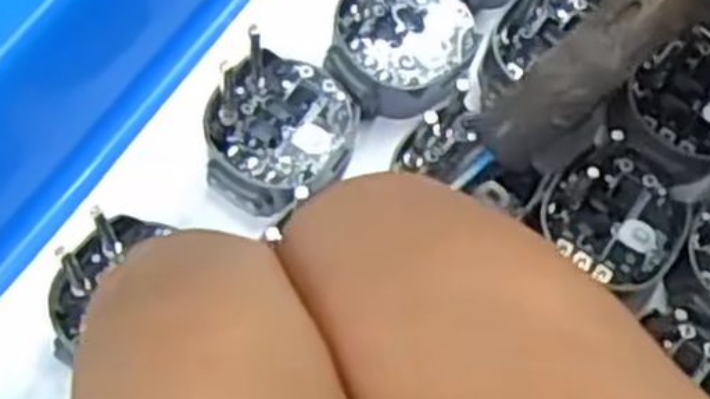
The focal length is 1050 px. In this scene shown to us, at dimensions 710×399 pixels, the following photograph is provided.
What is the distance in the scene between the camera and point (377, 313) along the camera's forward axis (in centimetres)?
8.1

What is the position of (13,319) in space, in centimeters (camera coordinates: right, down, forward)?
(-5.9, 2.1, 18.4)

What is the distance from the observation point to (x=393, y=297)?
8.1 cm

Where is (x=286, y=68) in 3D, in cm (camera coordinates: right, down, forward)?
(-1.3, -2.4, 19.6)

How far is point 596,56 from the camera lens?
16.7cm

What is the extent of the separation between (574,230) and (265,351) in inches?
4.88

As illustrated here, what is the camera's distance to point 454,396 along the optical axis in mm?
69

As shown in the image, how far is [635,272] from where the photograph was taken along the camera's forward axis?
18.8cm

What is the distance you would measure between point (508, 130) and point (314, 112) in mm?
38

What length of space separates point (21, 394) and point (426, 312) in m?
0.119

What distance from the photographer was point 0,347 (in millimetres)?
181

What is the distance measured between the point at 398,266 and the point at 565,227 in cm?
11.2

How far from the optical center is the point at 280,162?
0.620ft

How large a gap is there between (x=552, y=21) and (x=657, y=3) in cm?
4.2

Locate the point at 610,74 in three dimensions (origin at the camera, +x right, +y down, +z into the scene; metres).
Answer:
(0.041, -0.020, 0.168)

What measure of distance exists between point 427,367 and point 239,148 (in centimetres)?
12.1

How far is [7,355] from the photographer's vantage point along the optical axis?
18.0 cm

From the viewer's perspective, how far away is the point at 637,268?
18.8cm

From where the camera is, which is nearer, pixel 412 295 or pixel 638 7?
pixel 412 295
